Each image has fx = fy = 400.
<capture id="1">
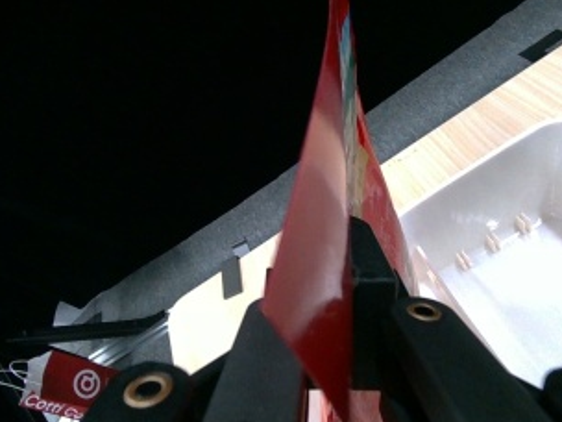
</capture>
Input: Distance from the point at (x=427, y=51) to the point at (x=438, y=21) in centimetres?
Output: 8.2
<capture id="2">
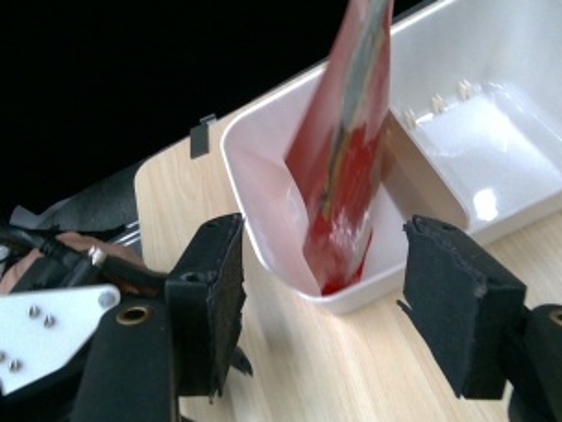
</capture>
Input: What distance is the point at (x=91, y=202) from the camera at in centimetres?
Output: 139.9
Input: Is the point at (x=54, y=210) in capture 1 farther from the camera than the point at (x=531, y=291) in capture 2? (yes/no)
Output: Yes
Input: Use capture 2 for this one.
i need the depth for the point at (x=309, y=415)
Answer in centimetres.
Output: 26.4
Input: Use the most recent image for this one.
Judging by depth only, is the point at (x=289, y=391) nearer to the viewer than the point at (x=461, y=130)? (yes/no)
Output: Yes
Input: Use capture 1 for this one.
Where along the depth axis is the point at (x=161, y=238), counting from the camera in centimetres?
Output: 127.2
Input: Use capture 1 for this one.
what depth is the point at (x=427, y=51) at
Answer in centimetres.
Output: 116.4
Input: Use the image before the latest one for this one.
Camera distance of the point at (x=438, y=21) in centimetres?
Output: 111.1
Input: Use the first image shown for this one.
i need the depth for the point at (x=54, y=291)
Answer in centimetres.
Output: 127.2
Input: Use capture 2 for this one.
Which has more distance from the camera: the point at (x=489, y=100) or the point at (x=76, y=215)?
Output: point at (x=76, y=215)
